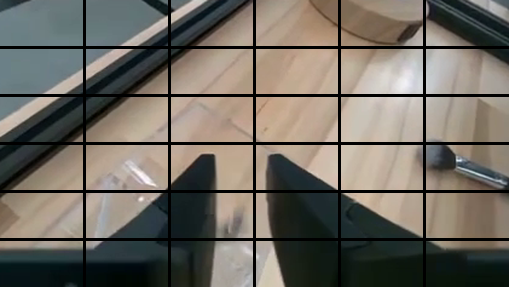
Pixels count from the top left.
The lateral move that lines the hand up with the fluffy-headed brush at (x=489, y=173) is 220 mm to the right.
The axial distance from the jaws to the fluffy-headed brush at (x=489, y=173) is 184 mm.
